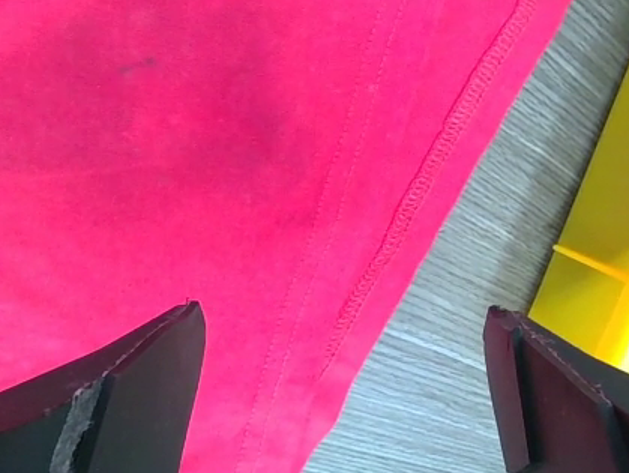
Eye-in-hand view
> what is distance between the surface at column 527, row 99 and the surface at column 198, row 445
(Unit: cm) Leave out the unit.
17.6
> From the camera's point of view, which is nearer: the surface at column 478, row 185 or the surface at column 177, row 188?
surface at column 177, row 188
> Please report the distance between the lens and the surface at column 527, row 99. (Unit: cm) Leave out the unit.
21.9
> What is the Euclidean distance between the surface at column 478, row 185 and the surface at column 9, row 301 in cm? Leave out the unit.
16.3
